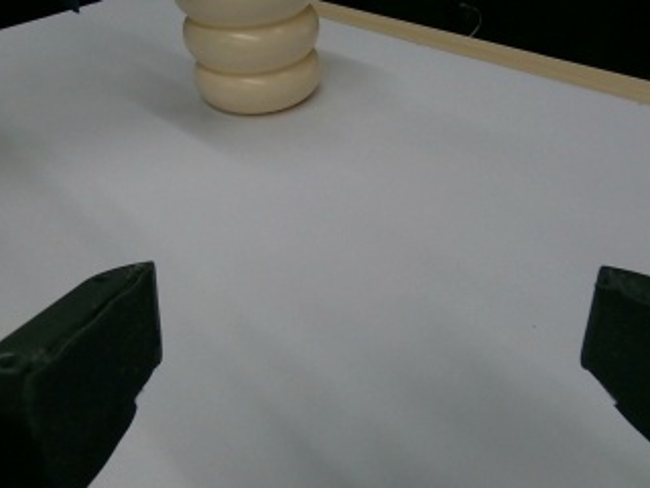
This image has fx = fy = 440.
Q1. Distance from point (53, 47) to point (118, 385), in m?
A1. 0.523

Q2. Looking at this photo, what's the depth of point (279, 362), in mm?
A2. 193

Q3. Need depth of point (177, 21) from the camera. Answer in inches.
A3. 19.7

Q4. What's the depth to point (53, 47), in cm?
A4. 46.4

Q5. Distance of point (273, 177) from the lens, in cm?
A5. 28.7

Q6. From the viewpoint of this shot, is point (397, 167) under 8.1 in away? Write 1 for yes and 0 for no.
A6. 0

